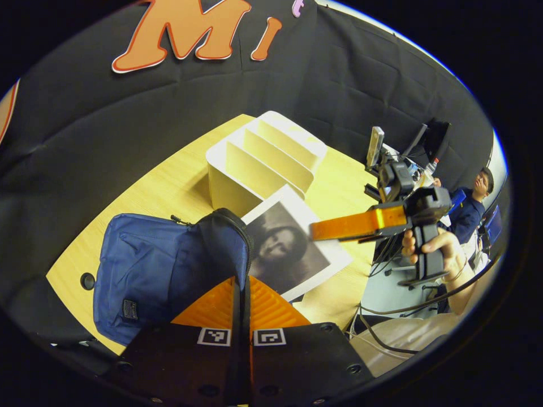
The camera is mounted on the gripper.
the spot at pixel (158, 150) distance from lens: 46.3 centimetres
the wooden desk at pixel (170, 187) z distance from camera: 47.9 centimetres
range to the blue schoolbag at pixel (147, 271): 24.4 centimetres
